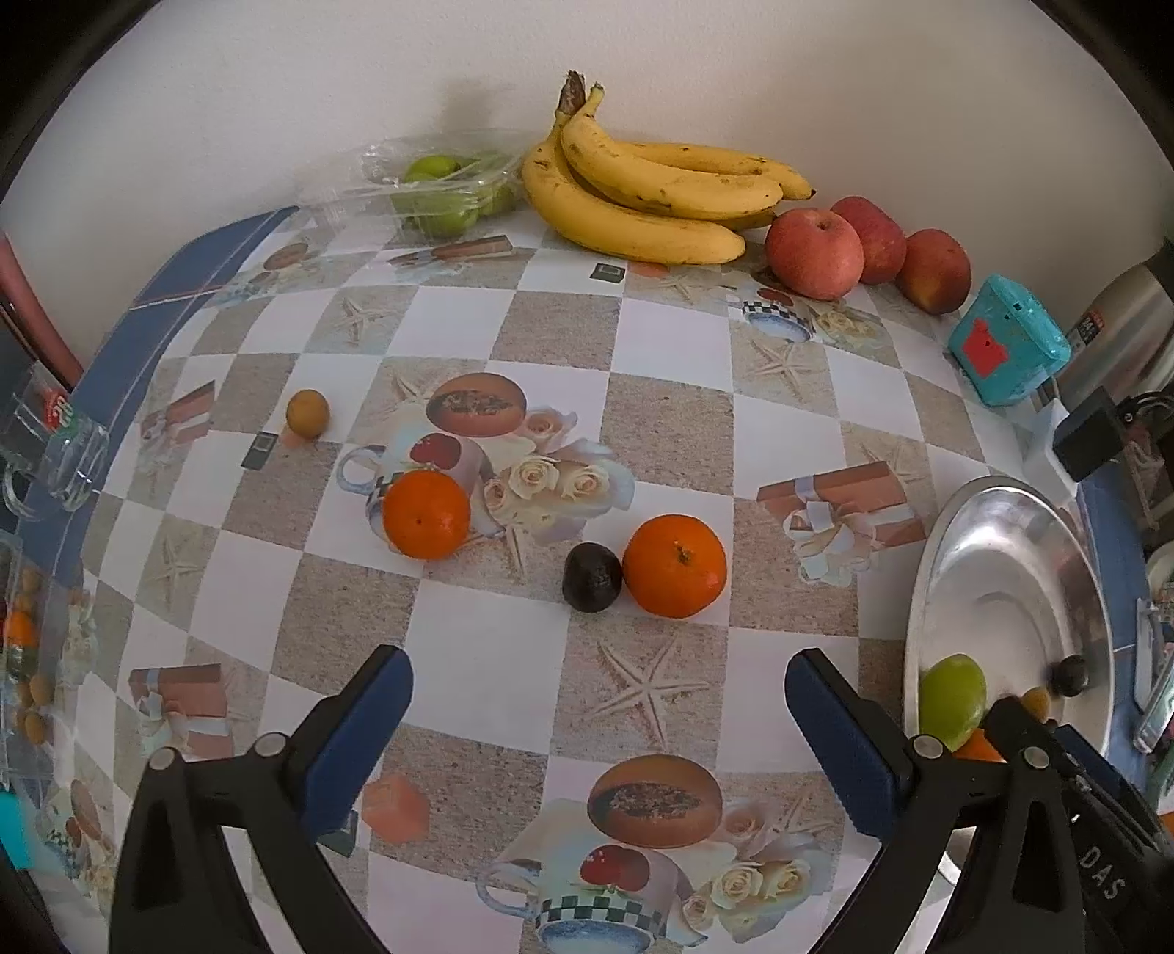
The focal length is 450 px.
What's the z-distance of the dark fruit located at (593,574) from the camera? [cm] Leave out the unit.
Answer: 16.6
Does the dark fruit located at (593,574) stretch wider than 1 centimetre? Return a boolean.
Answer: True
Does the orange located at (674,561) fit in 2 centimetres of space side to side? Return a boolean.
Answer: False
Distance of the dark fruit located at (593,574) relative to the orange located at (674,561)? [cm] Leave out the unit.
Answer: 3.1
I'd like the distance from the camera to the orange located at (674,561). [cm] Leave out the unit.
Answer: 15.8
